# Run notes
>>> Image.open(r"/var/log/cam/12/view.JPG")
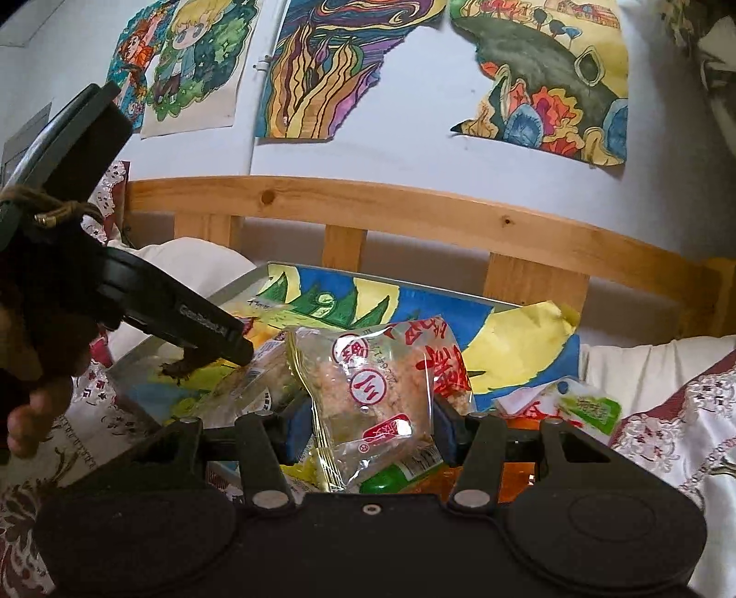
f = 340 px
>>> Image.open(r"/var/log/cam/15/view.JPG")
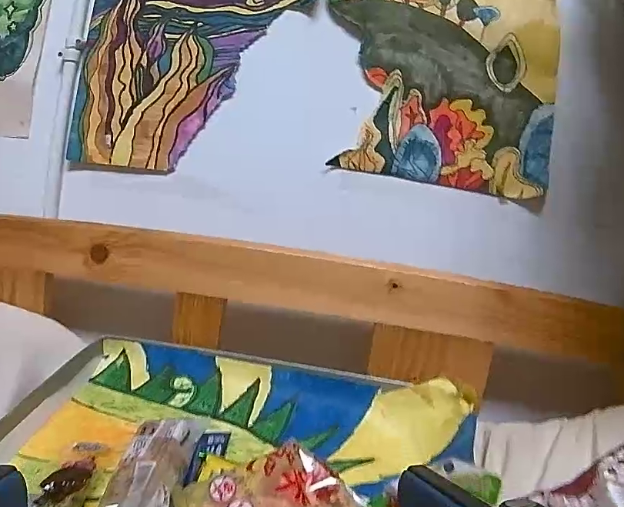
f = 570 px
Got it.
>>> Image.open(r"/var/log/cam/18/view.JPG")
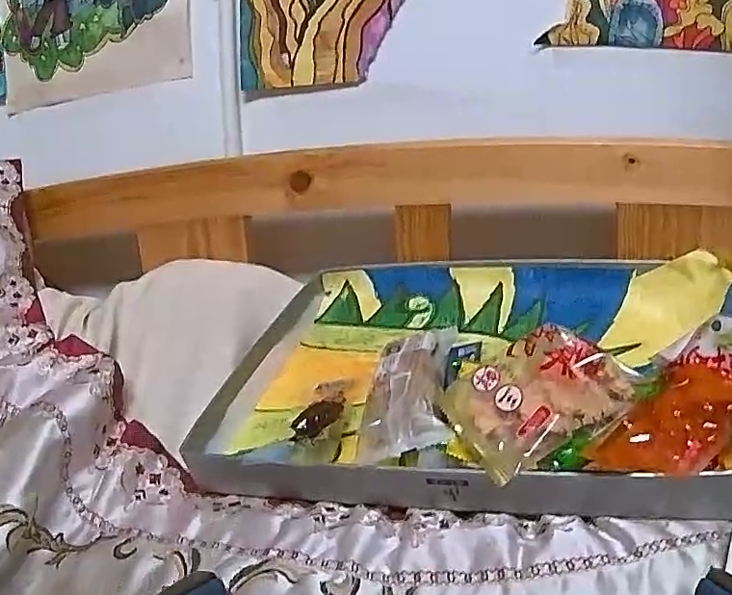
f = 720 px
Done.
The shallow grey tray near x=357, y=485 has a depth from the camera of 0.41 m.
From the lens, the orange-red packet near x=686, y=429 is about 0.35 m away.
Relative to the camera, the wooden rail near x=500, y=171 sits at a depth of 0.59 m.
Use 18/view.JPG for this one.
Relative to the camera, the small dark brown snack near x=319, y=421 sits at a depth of 0.46 m.
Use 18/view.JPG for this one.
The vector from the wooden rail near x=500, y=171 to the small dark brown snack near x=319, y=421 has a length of 0.27 m.
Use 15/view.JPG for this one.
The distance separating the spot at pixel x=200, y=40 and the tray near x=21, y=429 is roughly 0.44 m.
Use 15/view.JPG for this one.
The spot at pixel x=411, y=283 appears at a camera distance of 0.52 m.
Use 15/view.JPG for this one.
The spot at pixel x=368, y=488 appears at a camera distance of 0.40 m.
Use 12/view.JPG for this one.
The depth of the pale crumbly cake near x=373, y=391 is 0.14 m.
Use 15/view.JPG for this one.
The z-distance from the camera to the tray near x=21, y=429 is 0.41 m.
